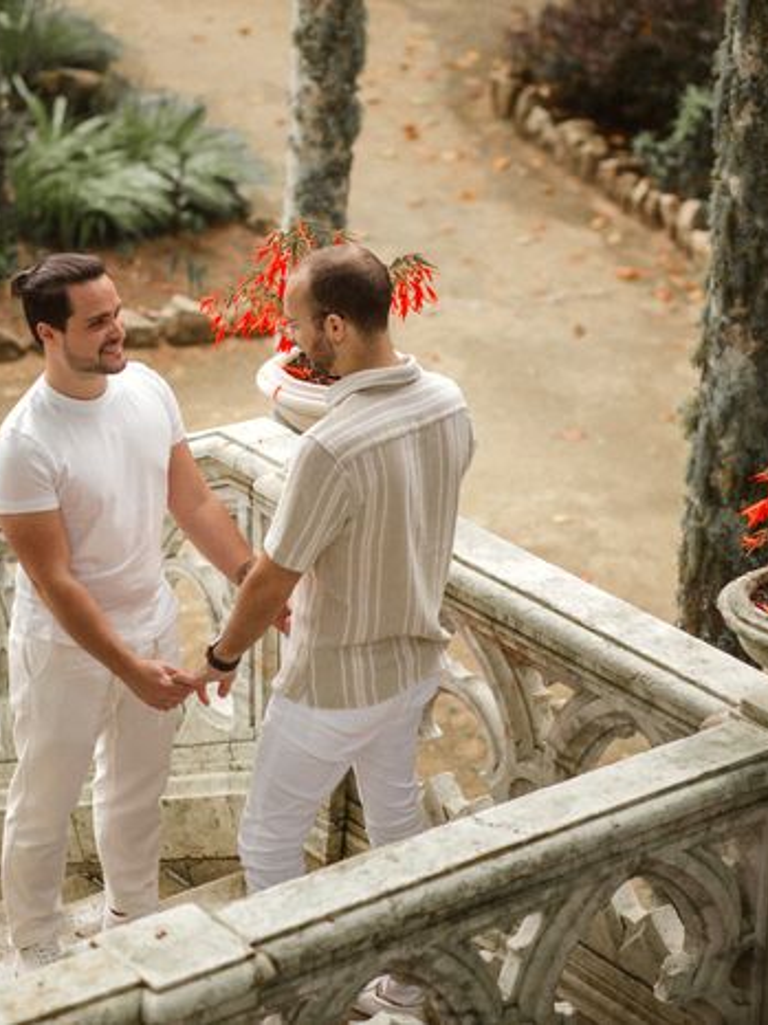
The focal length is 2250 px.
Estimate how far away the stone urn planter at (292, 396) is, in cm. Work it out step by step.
Edges: (265, 361), (319, 420)
Physical size ≈ 22.9 cm
Size in pixels = √((319 - 265)² + (420 - 361)²) = 80 px
Depth = focal length × physical size / size in pixels = 2250 × 22.9 / 80 = 644.1 cm
